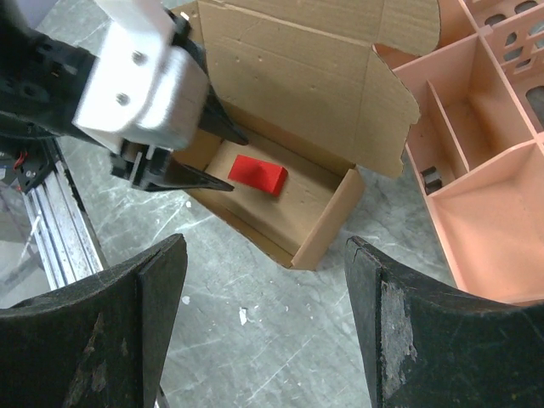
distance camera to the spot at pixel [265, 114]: 30.2 cm
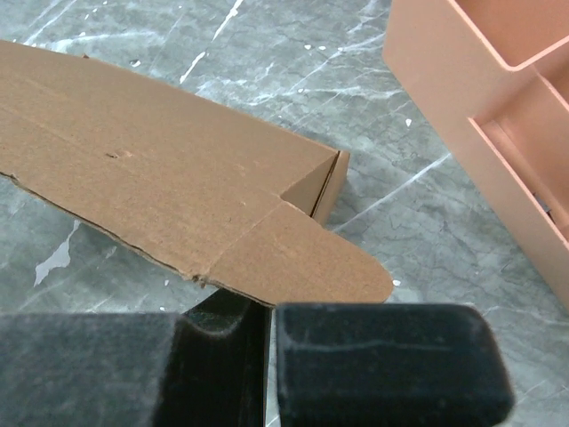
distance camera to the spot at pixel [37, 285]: 25.3 cm
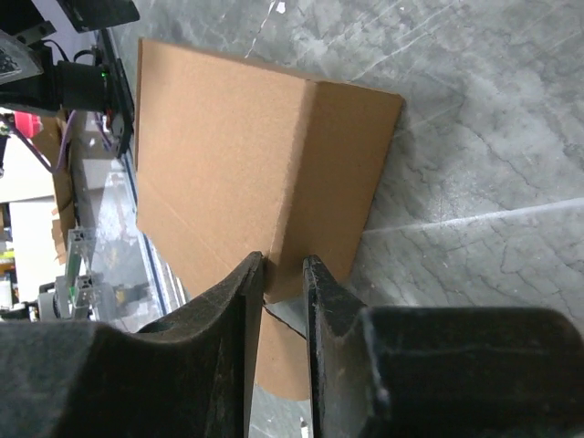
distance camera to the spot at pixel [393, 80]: 15.3 cm
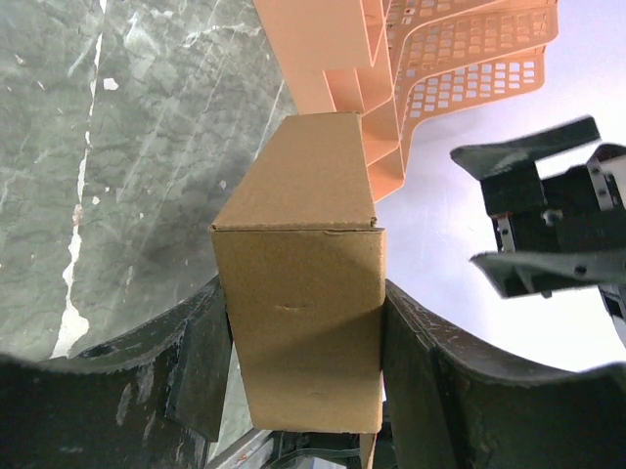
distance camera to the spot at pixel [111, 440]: 6.1 cm
